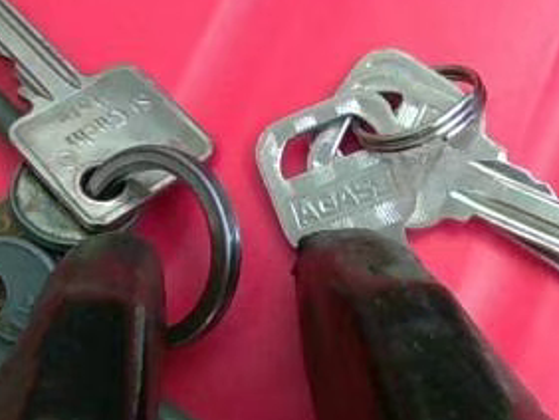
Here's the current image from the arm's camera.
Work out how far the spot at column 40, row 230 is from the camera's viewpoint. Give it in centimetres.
9.9 centimetres
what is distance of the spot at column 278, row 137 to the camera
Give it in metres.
0.110 metres
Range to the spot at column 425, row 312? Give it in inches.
2.8 inches
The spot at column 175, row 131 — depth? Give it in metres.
0.107 metres
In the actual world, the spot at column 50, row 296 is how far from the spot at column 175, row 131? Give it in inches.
1.5 inches
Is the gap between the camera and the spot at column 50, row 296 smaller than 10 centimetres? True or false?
true
